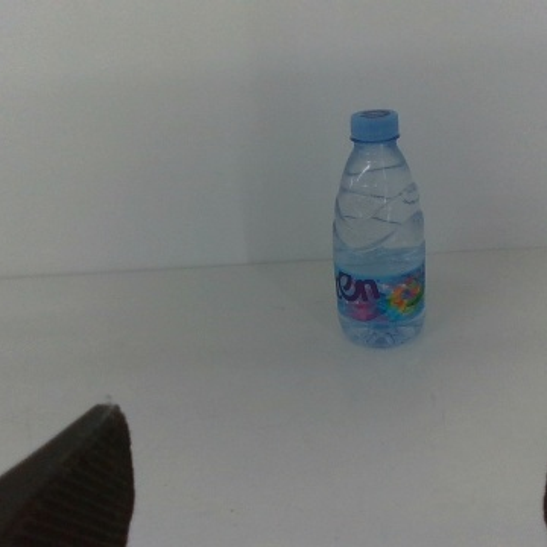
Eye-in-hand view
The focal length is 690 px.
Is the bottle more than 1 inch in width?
yes
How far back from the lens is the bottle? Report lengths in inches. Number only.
18.2
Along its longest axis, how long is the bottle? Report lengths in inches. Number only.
6.6
